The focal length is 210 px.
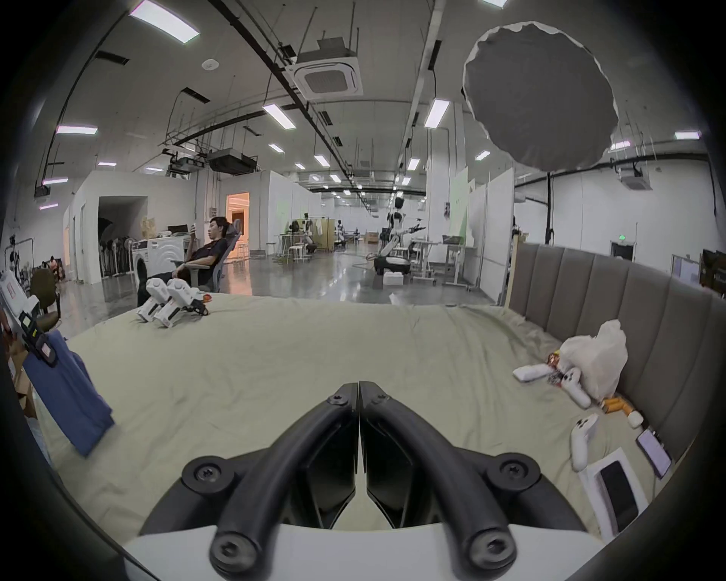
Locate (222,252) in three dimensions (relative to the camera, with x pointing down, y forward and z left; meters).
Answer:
(-0.329, 1.542, 1.189)

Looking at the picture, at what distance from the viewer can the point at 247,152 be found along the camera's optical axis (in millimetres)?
5513

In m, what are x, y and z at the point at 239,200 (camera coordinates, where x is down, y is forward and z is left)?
(-3.053, 6.073, 4.163)

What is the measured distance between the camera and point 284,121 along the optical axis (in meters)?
3.50

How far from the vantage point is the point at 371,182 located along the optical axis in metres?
6.88

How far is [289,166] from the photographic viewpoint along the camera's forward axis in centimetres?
644.5

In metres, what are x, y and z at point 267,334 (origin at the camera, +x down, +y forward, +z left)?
(0.141, 0.654, 0.317)

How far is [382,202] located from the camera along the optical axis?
22.065ft

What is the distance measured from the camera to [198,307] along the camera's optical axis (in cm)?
73.5

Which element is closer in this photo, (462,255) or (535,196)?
(462,255)

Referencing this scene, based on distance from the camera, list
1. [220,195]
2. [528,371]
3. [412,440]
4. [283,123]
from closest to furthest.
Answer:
[412,440] < [528,371] < [283,123] < [220,195]

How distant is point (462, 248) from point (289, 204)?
5.75m

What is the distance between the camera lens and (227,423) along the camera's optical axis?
0.953 feet

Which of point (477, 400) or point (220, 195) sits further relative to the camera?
point (220, 195)

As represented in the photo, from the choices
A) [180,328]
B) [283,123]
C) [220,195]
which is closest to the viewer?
[180,328]

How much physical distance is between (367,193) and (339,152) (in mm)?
1920

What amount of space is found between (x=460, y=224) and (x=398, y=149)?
4.71 metres

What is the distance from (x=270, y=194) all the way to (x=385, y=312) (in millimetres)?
6652

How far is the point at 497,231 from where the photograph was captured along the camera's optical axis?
96.86 inches

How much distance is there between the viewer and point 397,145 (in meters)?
6.13

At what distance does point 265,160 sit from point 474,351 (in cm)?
809.9

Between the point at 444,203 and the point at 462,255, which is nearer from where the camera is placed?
the point at 462,255

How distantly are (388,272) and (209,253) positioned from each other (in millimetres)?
2668
